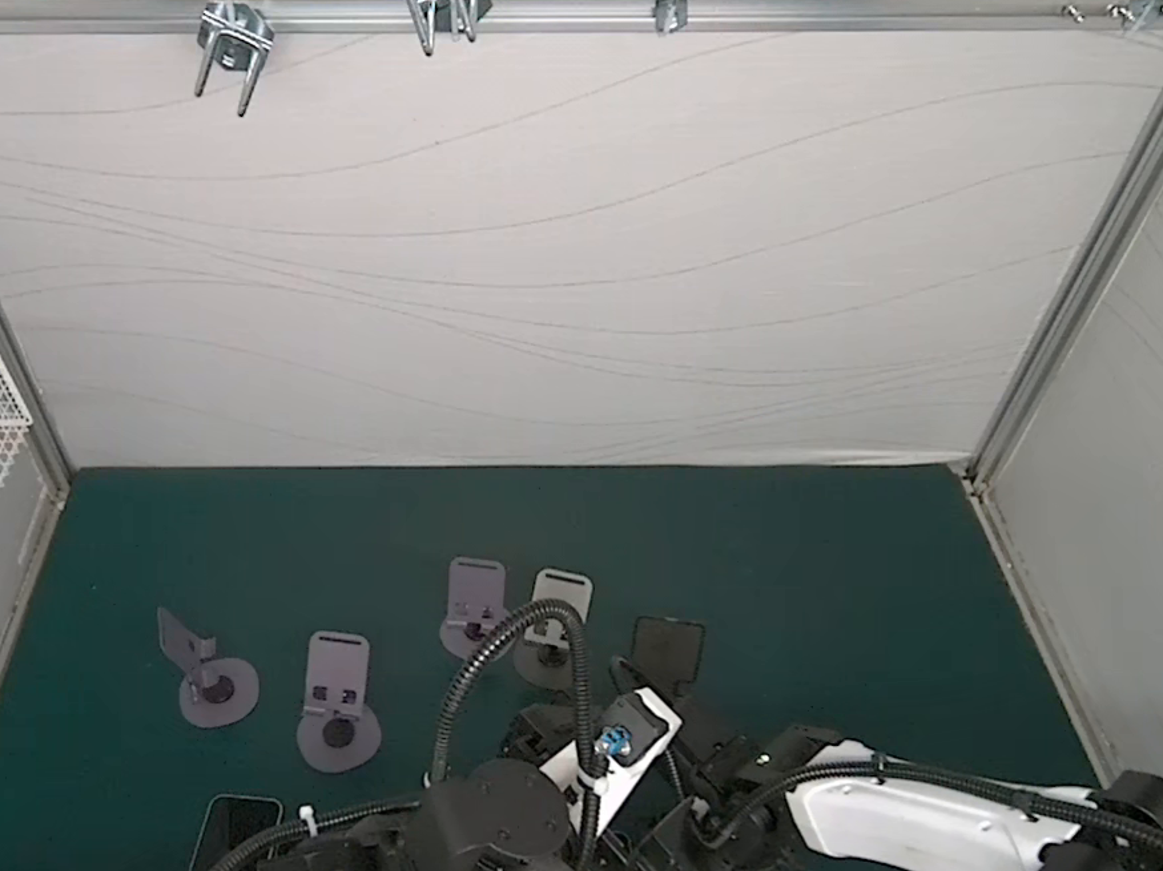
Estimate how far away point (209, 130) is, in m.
0.932
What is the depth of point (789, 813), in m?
0.636
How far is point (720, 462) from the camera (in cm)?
129.1
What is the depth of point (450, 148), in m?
0.944
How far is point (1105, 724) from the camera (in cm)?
106.6
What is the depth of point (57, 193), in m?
0.973
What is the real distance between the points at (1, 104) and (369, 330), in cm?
40.9
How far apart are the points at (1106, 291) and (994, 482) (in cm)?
28.7
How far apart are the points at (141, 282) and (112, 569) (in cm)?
33.3
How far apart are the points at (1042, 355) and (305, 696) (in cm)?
91.3
